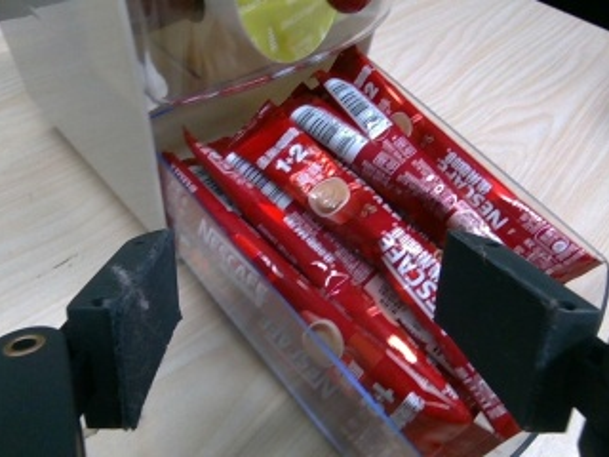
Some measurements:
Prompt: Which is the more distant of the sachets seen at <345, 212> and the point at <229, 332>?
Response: the point at <229, 332>

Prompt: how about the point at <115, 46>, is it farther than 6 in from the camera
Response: no

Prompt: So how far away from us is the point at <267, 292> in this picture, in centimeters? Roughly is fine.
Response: 14 cm

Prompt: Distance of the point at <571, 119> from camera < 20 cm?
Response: no

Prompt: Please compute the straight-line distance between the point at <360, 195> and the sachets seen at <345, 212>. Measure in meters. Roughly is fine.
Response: 0.01 m

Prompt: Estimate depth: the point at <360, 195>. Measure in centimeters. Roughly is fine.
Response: 16 cm

